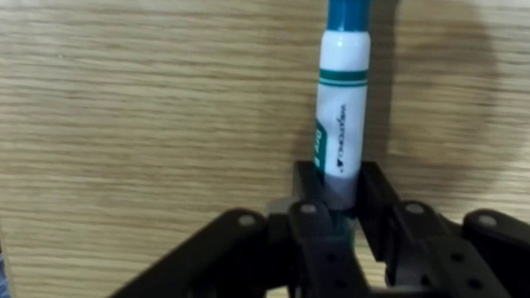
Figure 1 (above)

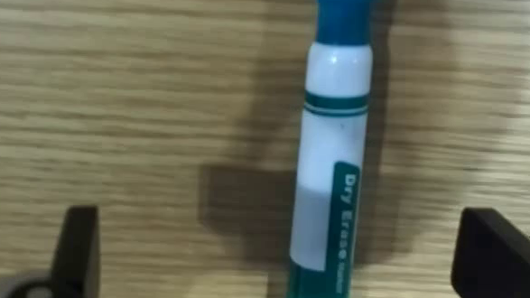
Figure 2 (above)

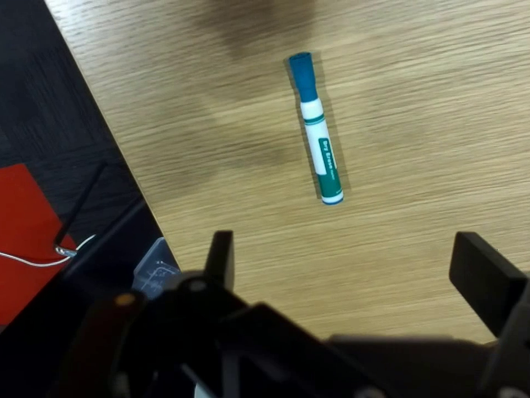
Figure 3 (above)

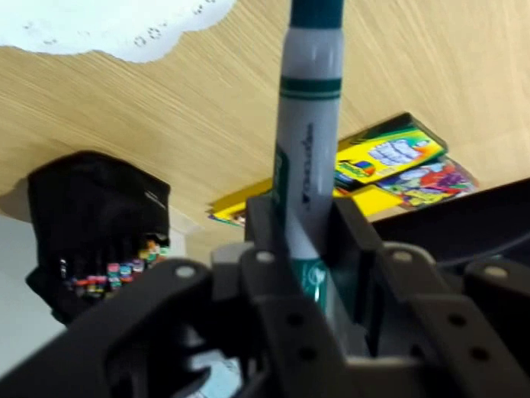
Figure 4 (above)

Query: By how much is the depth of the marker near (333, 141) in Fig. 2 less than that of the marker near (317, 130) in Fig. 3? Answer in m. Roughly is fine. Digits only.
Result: 0.15
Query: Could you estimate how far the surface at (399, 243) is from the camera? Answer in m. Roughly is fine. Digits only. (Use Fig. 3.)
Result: 0.41
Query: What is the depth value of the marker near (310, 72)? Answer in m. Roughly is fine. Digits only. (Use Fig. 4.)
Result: 0.15
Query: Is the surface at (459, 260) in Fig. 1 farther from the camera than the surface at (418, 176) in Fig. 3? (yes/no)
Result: no
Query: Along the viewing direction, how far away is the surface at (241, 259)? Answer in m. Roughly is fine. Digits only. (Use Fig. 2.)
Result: 0.22
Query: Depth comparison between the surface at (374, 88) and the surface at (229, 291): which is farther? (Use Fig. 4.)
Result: surface at (374, 88)
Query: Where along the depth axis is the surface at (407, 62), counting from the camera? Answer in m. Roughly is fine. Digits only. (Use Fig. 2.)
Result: 0.20
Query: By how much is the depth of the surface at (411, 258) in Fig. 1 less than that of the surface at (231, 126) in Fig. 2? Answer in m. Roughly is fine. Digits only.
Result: 0.09
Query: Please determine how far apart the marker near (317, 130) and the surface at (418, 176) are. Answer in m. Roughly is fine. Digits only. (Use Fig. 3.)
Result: 0.11
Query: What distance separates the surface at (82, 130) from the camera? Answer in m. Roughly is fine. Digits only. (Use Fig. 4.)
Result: 0.66
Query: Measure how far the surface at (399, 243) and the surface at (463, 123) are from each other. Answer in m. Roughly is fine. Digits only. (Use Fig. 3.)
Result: 0.13
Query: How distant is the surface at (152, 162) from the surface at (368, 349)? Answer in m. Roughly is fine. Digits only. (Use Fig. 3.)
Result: 0.32
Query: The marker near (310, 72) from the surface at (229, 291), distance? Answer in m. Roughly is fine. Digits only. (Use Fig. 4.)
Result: 0.06
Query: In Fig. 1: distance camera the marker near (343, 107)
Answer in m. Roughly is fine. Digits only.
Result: 0.15
